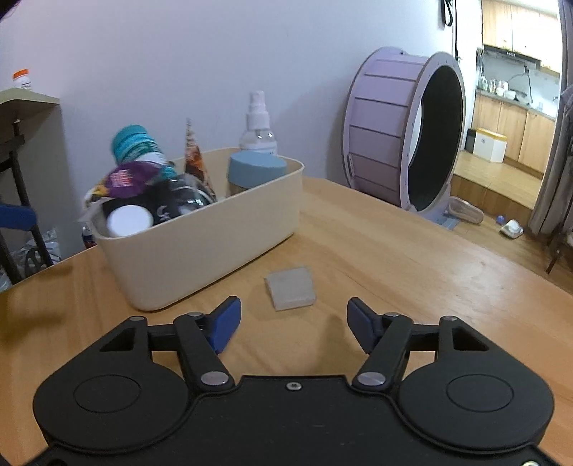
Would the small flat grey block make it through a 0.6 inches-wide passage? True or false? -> False.
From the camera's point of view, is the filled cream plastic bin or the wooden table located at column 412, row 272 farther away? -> wooden table
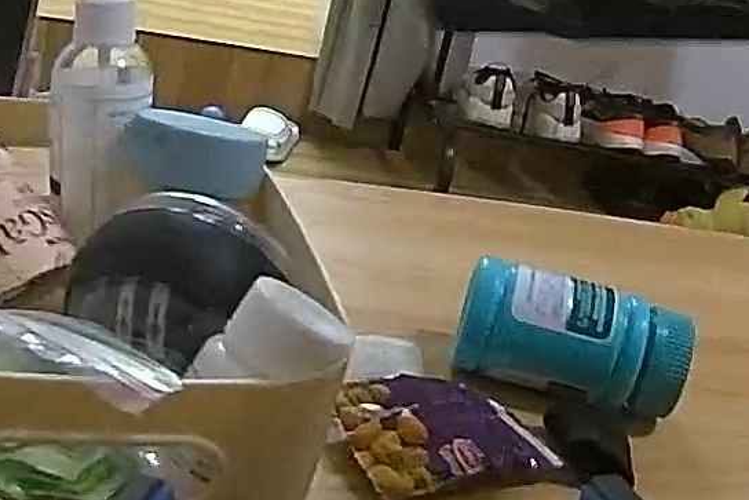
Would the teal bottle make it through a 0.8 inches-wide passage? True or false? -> False.
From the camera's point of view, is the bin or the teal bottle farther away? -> teal bottle
